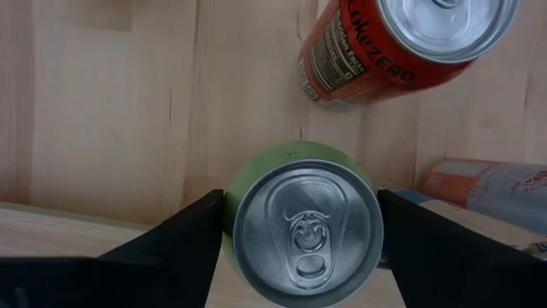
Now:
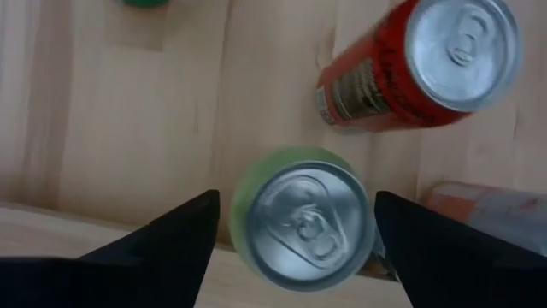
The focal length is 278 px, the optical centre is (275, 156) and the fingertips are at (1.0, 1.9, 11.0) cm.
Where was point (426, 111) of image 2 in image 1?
[406, 67]
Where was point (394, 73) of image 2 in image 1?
[364, 23]
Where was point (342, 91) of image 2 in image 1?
[318, 58]
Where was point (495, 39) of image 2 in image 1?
out of view
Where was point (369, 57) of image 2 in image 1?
[338, 10]
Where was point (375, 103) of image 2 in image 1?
[350, 66]
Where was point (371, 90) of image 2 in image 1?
[342, 49]
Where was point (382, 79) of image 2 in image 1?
[352, 33]
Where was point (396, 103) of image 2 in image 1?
[370, 61]
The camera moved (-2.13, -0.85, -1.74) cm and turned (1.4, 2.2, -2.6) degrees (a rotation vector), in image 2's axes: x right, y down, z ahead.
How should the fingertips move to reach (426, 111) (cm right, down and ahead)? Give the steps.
In image 1: (406, 67)
Lens distortion: small
Corrected for the turn = (406, 67) rotated by (-1.4, -2.2, 2.6) degrees = (396, 82)
Parallax in x = 396 − 426 = -30 px
Pixels from centre = 396 − 275 = 121 px
Depth = (focal length × move right − pixels from centre × move ahead) / parallax = (278 × (-2.13) − 121 × (-1.74)) / (-30) = (-592.14 − (-210.54)) / (-30) = -381.6 / (-30) = 12.7 cm
Right of the camera = (x − centre x) × depth / focal length = (426 − 275) × 12.7 / 278 = 6.9 cm
Down from the camera = (y − centre y) × depth / focal length = (111 − 156) × 12.7 / 278 = -2.1 cm
From the fingertips = (right, down, depth) − fingertips = (6.9, -2.1, 12.7) − (1.0, 1.9, 11.0) = (5.9, -4.0, 1.7) cm
Is that point where the fingertips would close? no
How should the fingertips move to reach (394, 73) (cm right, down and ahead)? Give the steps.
In image 1: (364, 23)
Lens distortion: small
Corrected for the turn = (364, 23) rotated by (-1.4, -2.2, 2.6) degrees = (357, 37)
Parallax in x = 357 − 394 = -37 px
Pixels from centre = 357 − 275 = 82 px
Depth = (focal length × move right − pixels from centre × move ahead) / parallax = (278 × (-2.13) − 82 × (-1.74)) / (-37) = (-592.14 − (-142.68)) / (-37) = -449.46 / (-37) = 12.1 cm
Right of the camera = (x − centre x) × depth / focal length = (394 − 275) × 12.1 / 278 = 5.2 cm
Down from the camera = (y − centre y) × depth / focal length = (73 − 156) × 12.1 / 278 = -3.6 cm
From the fingertips = (right, down, depth) − fingertips = (5.2, -3.6, 12.1) − (1.0, 1.9, 11.0) = (4.2, -5.5, 1.1) cm
Is that point where the fingertips would close? no
